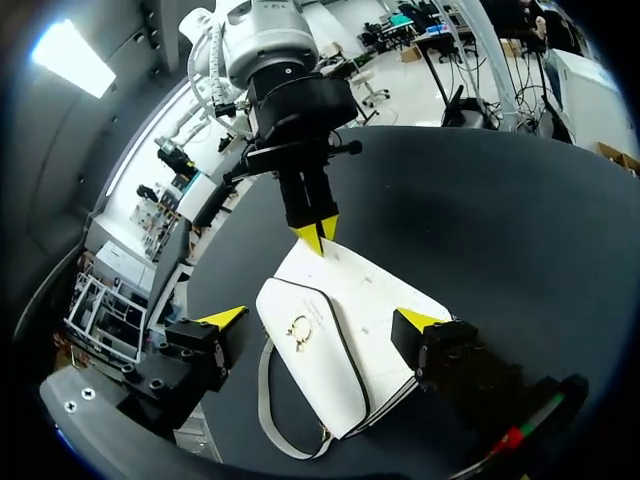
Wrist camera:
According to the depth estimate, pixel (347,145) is 21.5 cm from the camera.
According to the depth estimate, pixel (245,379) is 26.1 cm from the camera.
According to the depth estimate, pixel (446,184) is 22.7 cm from the camera.
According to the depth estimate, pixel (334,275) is 19.9 cm from the camera.
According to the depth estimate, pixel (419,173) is 26.6 cm from the camera.
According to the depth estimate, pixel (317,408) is 13.2 cm from the camera.
